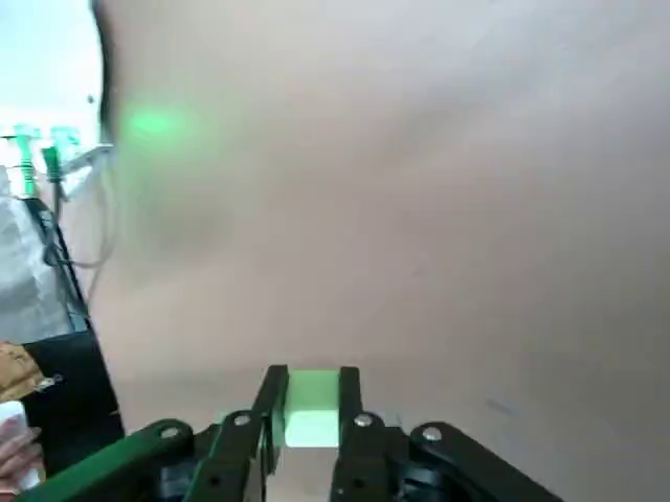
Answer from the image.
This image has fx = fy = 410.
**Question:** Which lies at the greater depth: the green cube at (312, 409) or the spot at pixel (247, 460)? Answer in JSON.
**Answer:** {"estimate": "green cube at (312, 409)"}

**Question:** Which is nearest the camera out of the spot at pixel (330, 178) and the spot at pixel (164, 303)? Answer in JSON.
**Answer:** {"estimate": "spot at pixel (330, 178)"}

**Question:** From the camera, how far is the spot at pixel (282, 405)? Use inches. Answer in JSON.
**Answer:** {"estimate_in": 5.2}

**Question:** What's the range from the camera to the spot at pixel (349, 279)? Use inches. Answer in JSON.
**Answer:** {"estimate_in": 10.9}

